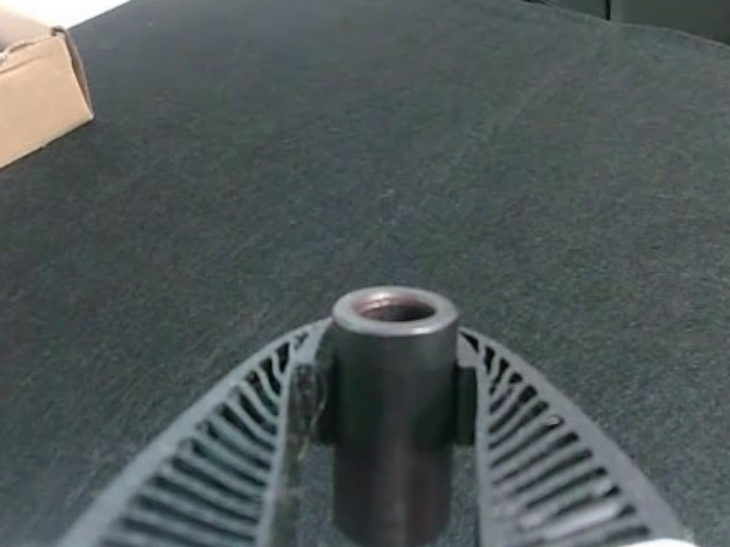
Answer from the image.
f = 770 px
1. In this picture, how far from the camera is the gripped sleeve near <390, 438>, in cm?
The distance between the lens and the gripped sleeve near <390, 438> is 12.3 centimetres.
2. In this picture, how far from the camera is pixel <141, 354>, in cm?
The distance between the lens and pixel <141, 354> is 29.0 centimetres.
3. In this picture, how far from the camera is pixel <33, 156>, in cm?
The distance between the lens and pixel <33, 156> is 40.3 centimetres.
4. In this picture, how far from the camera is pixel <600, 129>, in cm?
The distance between the lens and pixel <600, 129> is 35.9 centimetres.
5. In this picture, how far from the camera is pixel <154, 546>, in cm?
The distance between the lens and pixel <154, 546> is 8.7 centimetres.
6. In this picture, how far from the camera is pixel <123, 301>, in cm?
The distance between the lens and pixel <123, 301> is 31.3 centimetres.
